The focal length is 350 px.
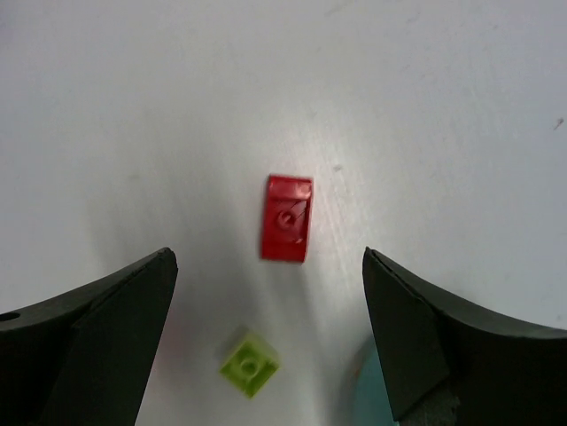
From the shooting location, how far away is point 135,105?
10.12 inches

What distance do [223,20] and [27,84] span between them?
0.502ft

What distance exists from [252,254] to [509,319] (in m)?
0.196

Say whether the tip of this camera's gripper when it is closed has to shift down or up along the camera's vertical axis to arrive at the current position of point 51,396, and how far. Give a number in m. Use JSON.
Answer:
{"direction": "down", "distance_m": 0.020}

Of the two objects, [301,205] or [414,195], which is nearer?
[301,205]

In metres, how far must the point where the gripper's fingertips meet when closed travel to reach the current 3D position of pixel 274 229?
0.092

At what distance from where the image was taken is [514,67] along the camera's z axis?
26.6cm

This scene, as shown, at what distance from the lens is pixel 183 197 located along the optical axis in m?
0.258

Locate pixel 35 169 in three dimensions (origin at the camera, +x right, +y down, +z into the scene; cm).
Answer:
(-18.4, -3.6, 25.5)

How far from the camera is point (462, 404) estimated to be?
7.0 centimetres

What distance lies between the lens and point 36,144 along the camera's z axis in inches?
10.04

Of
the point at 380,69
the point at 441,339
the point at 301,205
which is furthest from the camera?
the point at 380,69

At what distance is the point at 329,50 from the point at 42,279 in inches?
10.80

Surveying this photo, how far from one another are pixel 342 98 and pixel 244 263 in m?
0.144

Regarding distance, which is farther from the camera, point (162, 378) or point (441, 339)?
point (162, 378)

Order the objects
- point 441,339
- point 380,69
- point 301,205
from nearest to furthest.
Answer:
1. point 441,339
2. point 301,205
3. point 380,69

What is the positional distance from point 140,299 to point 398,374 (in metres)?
0.085

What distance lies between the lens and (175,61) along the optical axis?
0.258 m

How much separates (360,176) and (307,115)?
0.197 feet

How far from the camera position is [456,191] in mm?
265

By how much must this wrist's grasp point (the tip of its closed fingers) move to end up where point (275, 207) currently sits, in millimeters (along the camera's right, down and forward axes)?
(1, -24, 92)

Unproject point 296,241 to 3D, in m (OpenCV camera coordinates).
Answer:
(0.009, 0.016, 0.241)

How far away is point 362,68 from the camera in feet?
0.861

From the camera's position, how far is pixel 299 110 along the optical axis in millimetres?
261

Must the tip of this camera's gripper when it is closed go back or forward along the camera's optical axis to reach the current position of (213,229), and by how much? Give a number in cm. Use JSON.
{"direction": "forward", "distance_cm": 10.9}

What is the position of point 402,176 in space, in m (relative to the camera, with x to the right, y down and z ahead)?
(0.090, -0.032, 0.263)
